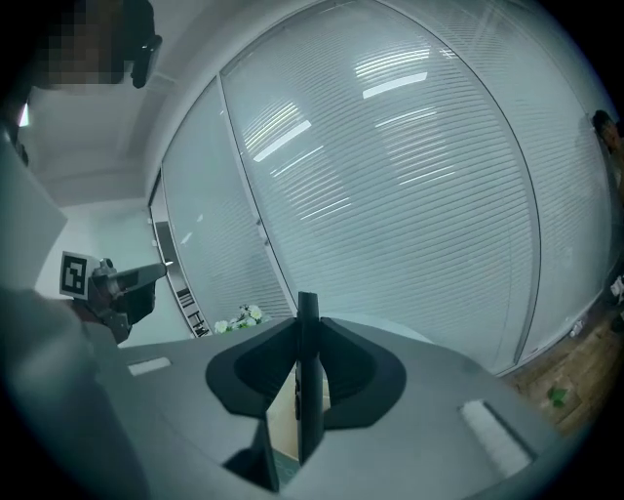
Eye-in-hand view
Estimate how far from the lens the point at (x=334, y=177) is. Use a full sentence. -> The point at (x=334, y=177) sits 48.0 centimetres from the camera.
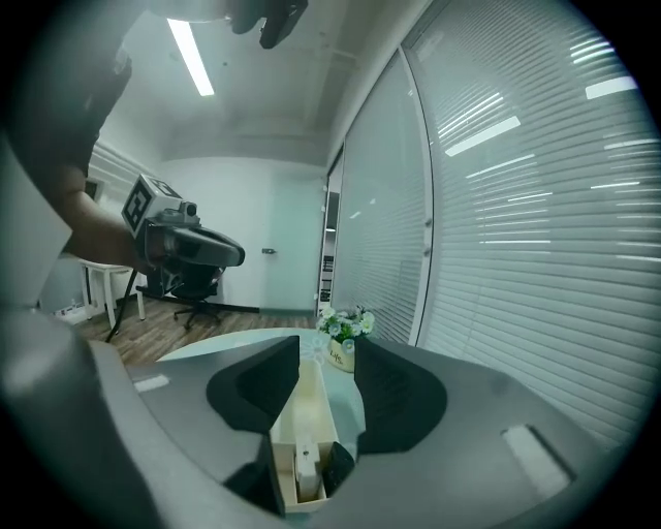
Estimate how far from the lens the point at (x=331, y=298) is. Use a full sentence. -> The point at (x=331, y=298) sits 160.3 centimetres from the camera.
